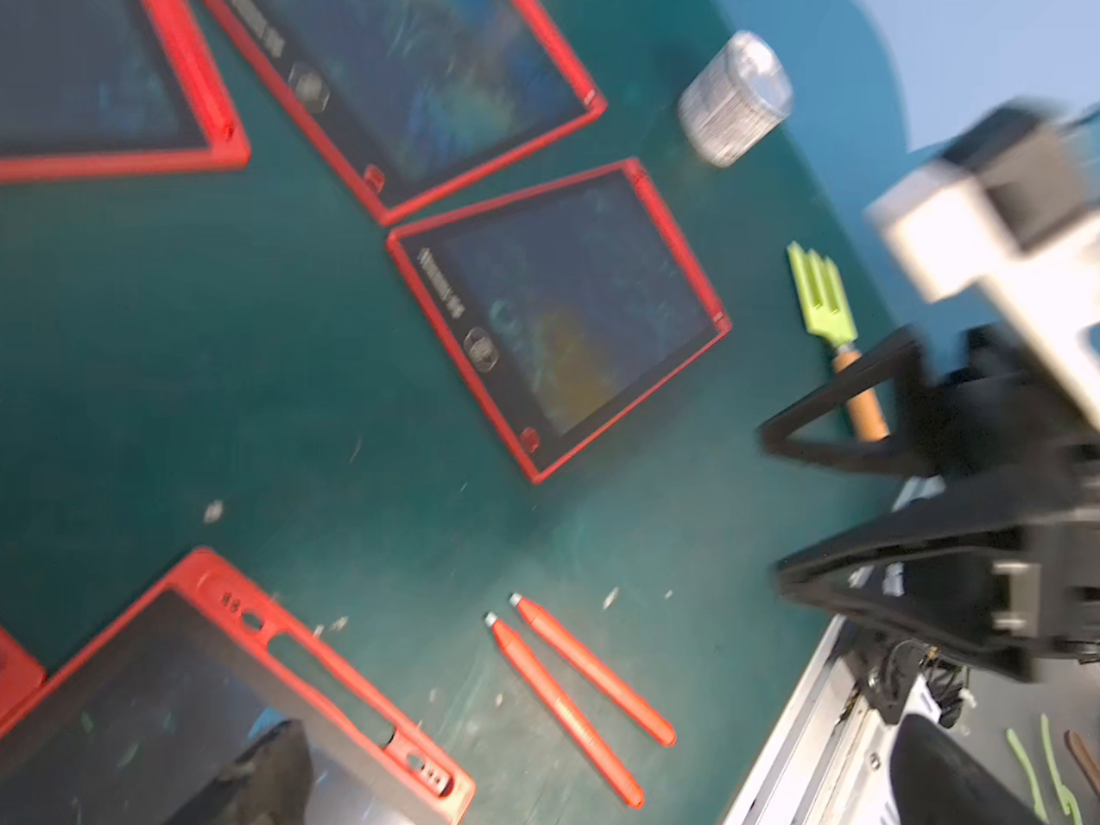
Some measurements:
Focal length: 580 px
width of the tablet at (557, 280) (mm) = 141
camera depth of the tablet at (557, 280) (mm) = 351
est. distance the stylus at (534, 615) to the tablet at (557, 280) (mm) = 179
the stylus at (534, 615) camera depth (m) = 0.280
